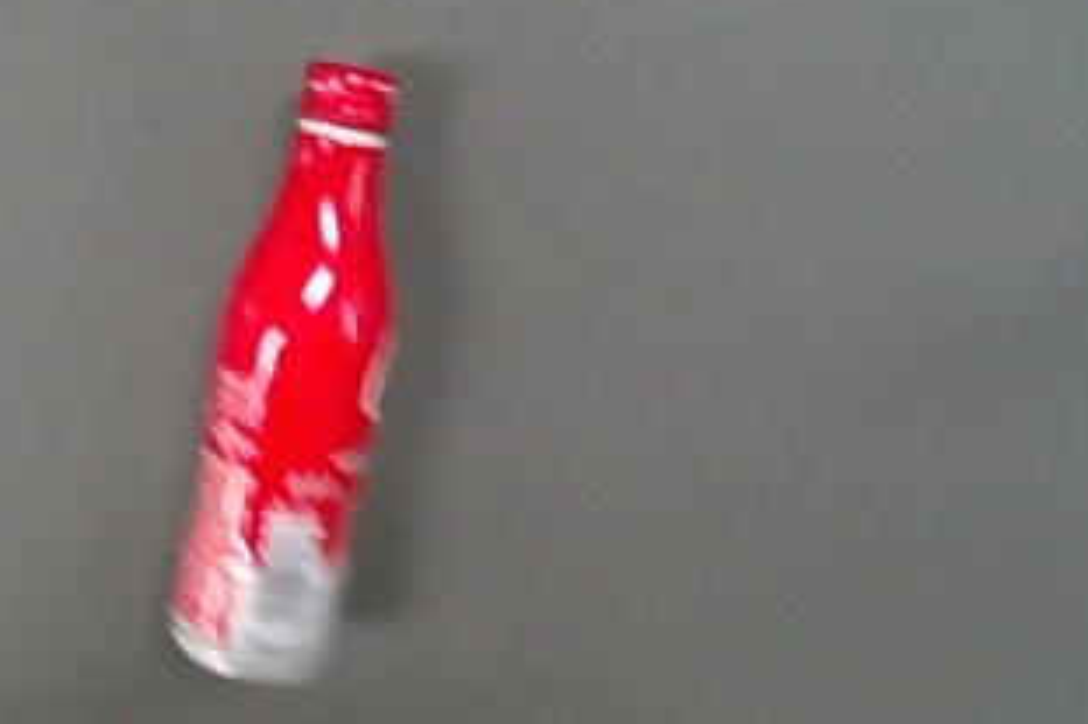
What gripper opening do I need for the bottle at x=306, y=344? I need it in cm.

5.0 cm.

Estimate the actual length of the bottle at x=306, y=344. I need it in cm.

18.6 cm.

How far off is the bottle at x=306, y=344 from whoever took this picture? I need it in cm.

39.3 cm.

